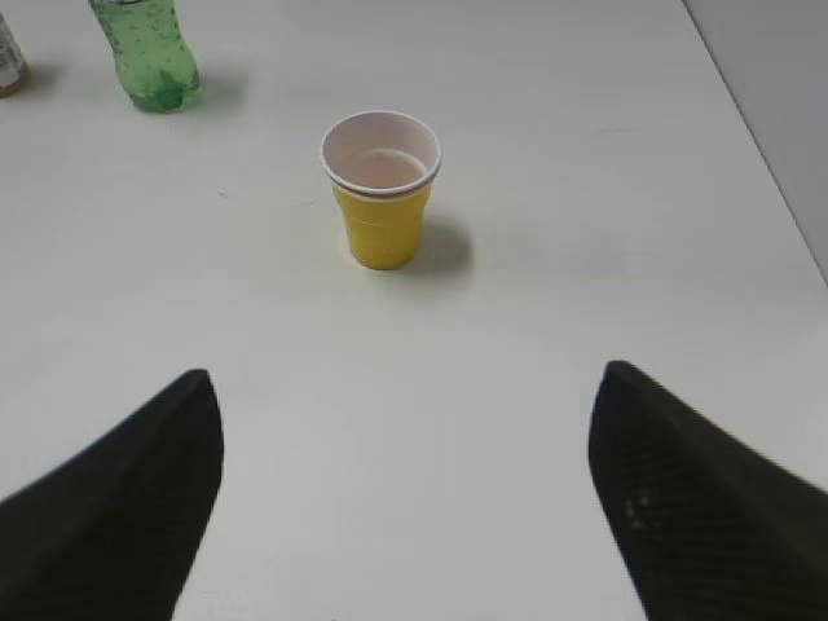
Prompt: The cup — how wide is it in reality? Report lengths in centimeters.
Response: About 5.9 centimeters across.

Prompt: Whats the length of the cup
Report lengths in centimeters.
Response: My estimate is 9.6 centimeters.

